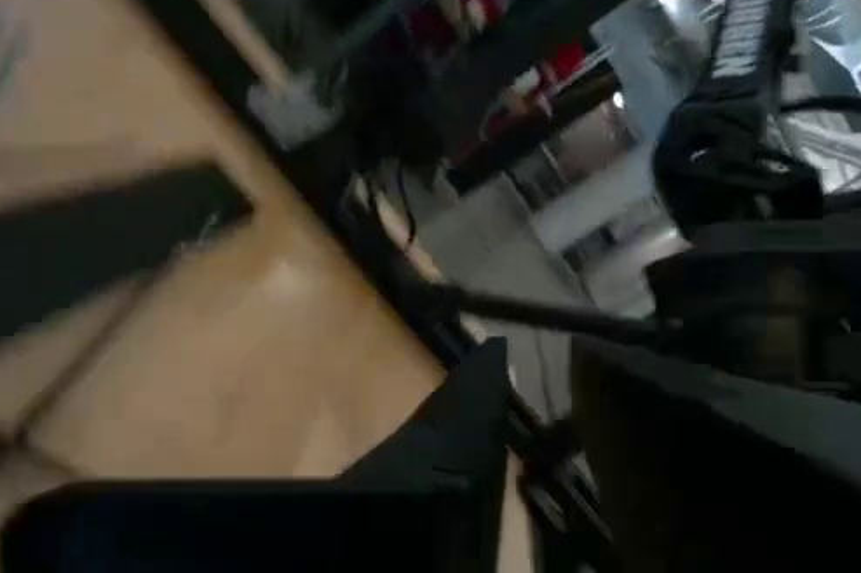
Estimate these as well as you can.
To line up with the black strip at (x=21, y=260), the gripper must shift left.
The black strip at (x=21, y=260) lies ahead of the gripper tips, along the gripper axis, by 11.1 cm.
